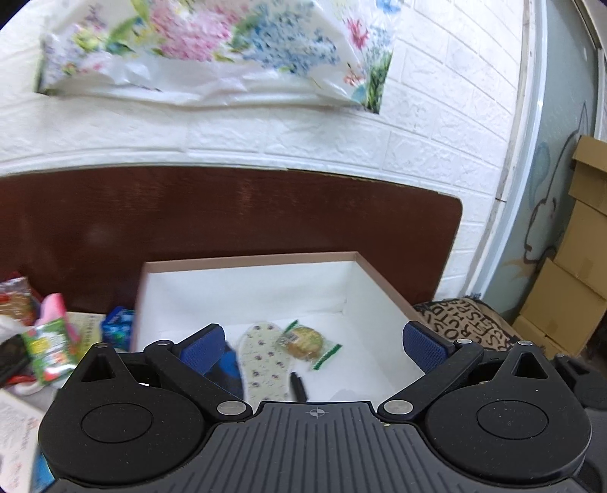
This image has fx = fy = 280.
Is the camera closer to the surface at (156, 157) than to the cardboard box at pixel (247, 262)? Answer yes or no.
Yes
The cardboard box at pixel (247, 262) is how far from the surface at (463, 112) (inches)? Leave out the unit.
19.2
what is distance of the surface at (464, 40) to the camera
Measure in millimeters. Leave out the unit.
371
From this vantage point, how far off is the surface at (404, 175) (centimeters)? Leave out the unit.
45.9
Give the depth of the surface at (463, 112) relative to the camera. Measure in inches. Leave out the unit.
17.7
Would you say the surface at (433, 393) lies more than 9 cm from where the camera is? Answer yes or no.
No
